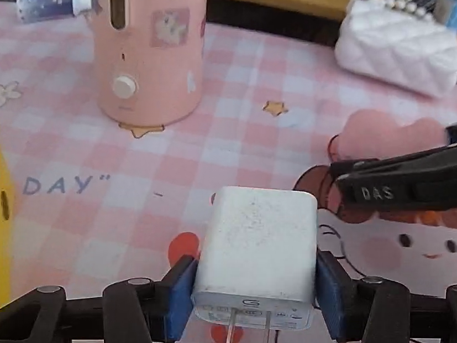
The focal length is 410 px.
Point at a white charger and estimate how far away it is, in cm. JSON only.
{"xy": [256, 274], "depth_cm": 12.8}
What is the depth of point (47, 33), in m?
0.394
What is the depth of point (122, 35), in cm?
25.0
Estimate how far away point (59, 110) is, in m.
0.309
